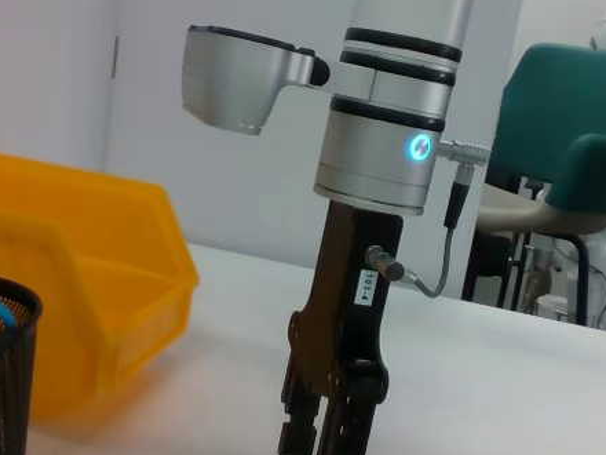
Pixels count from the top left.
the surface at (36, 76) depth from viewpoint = 747 mm
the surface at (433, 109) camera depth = 379 mm
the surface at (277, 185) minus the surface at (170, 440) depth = 395 mm
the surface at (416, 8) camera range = 369 mm
